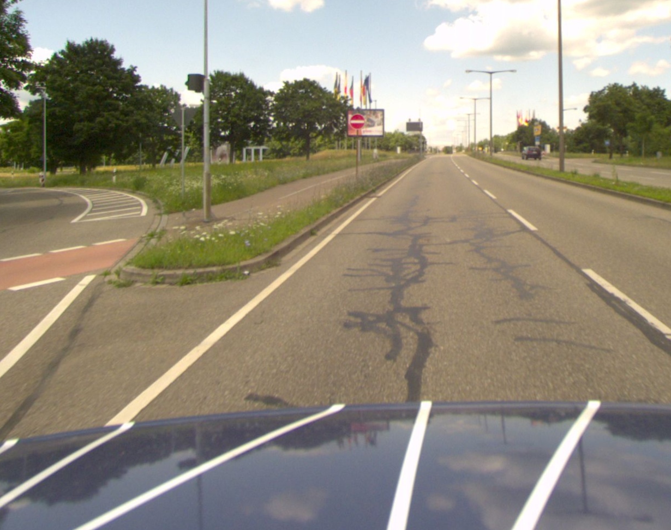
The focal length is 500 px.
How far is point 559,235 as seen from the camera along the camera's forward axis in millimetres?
8932

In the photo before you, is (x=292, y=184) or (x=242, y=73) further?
(x=242, y=73)

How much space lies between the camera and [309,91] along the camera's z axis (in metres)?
73.4

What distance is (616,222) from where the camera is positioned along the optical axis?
1000 cm

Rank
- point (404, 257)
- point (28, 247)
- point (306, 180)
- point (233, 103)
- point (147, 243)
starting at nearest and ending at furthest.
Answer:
point (404, 257), point (147, 243), point (28, 247), point (306, 180), point (233, 103)

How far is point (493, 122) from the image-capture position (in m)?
51.4

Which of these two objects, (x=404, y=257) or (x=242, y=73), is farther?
(x=242, y=73)

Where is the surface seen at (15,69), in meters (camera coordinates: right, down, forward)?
(-15.18, -9.61, 25.83)

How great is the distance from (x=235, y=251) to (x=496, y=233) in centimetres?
493

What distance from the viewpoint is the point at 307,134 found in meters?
73.8

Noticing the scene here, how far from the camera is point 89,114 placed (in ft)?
171

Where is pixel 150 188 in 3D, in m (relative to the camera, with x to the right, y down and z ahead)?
(-8.36, -3.72, 24.92)

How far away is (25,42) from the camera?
83.4 feet

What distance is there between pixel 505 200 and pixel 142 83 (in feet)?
183

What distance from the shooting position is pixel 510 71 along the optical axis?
1955 inches

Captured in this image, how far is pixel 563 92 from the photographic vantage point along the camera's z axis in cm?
2092

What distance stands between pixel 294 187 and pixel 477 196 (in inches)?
310

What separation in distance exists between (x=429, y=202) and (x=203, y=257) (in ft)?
28.6

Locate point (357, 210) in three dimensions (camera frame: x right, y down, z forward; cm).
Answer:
(70, -151, 1405)

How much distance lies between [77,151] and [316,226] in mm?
52927

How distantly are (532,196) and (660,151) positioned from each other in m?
49.6

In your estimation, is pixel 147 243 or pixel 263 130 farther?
pixel 263 130

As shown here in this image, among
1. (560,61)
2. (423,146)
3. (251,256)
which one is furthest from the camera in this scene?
(423,146)
